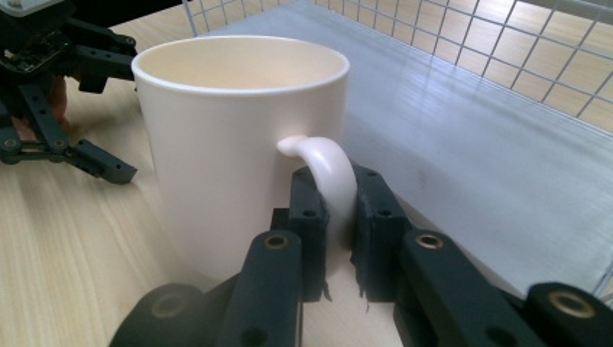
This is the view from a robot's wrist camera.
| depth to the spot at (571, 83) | 29 cm |
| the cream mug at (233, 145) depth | 9 cm |
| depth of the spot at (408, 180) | 20 cm |
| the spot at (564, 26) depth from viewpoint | 36 cm |
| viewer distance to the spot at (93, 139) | 27 cm |
